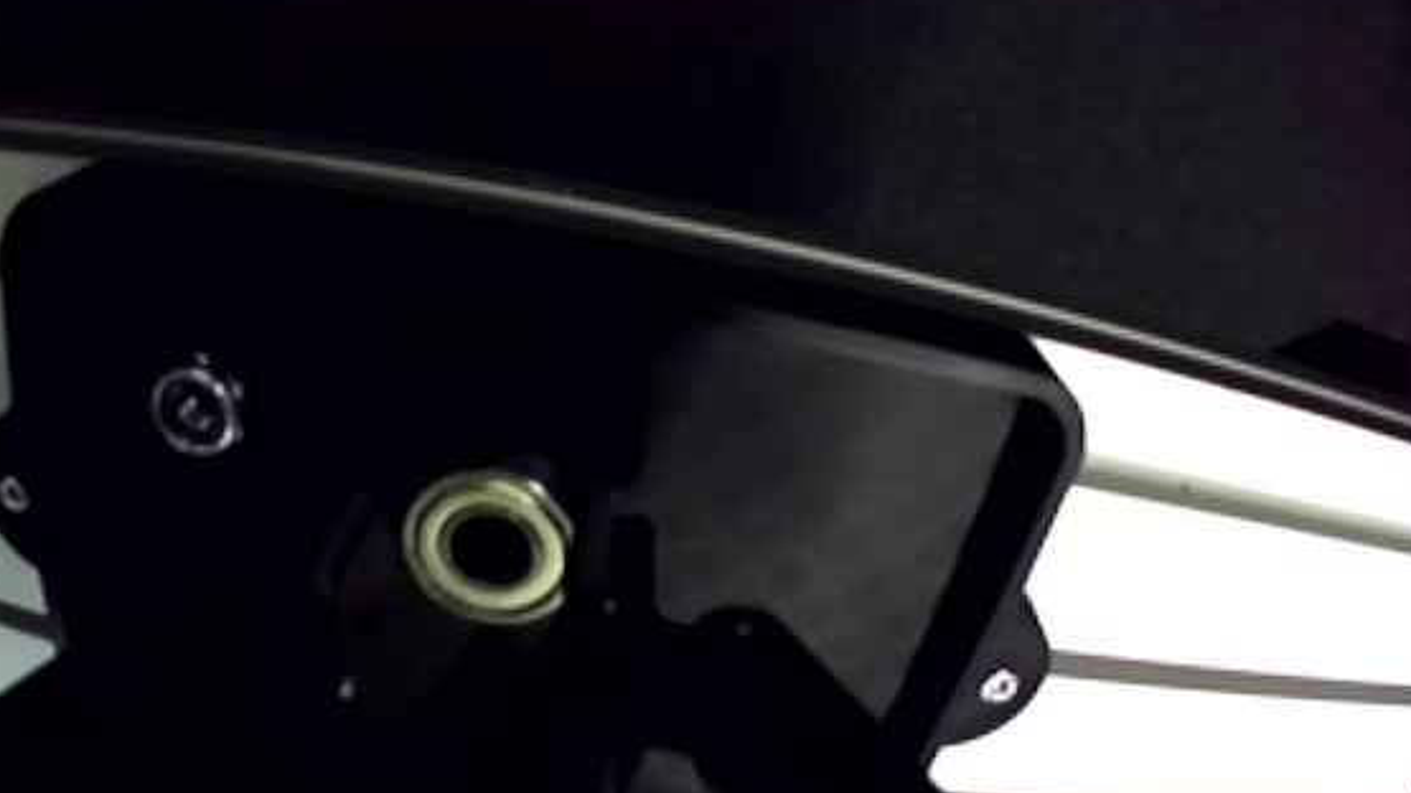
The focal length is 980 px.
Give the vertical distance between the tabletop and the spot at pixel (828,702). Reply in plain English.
Its height is 76 mm.
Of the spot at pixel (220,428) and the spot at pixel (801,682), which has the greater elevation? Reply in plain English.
The spot at pixel (801,682) is higher.
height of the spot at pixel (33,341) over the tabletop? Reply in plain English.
It's 16 mm up.
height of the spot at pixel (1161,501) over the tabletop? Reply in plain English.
It's 0 mm up.
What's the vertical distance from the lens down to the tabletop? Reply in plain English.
It's 161 mm up.
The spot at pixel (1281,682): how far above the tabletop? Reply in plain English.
Its height is 0 mm.
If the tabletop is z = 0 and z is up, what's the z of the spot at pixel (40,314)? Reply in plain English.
Its height is 16 mm.
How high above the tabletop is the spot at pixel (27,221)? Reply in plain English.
It's 17 mm up.
